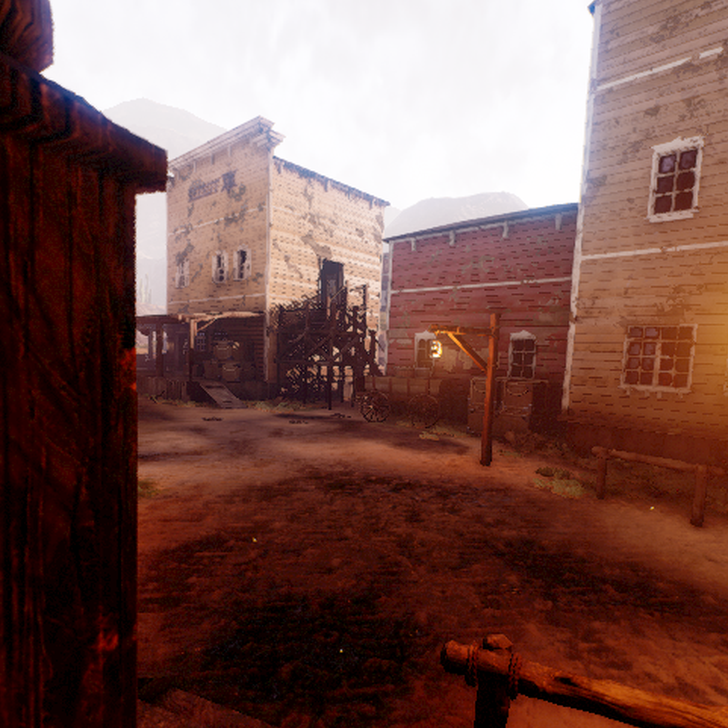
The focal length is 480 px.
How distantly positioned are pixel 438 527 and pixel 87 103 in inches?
264

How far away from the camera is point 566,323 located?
1550cm

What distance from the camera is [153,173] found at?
0.65 m

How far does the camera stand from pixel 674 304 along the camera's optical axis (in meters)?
11.0

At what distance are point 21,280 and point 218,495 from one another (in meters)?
7.83

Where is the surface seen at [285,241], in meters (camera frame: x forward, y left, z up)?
(23.50, 3.74, 5.73)

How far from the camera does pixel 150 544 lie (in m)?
5.68

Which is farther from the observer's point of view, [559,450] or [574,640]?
[559,450]

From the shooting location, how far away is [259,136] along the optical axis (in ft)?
74.7

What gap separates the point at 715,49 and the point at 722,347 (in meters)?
6.25

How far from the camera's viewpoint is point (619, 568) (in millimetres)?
5575

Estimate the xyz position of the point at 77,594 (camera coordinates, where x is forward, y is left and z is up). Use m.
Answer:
(0.59, 0.37, -0.29)

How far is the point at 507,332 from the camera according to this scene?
55.2 ft

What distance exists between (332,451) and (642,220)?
9048 millimetres

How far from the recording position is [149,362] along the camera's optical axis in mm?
29381

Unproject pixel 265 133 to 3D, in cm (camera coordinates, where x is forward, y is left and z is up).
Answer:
(2247, 440, 1017)

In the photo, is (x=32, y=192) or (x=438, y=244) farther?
(x=438, y=244)

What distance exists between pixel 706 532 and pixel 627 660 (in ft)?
14.2

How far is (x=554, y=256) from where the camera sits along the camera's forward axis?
52.0 ft

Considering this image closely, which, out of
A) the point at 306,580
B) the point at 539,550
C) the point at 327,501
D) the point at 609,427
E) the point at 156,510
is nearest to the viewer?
the point at 306,580

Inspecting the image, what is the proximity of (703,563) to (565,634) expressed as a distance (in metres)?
2.96

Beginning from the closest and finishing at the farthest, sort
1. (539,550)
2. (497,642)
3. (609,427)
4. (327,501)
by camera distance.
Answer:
(497,642), (539,550), (327,501), (609,427)

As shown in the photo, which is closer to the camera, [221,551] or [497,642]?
[497,642]
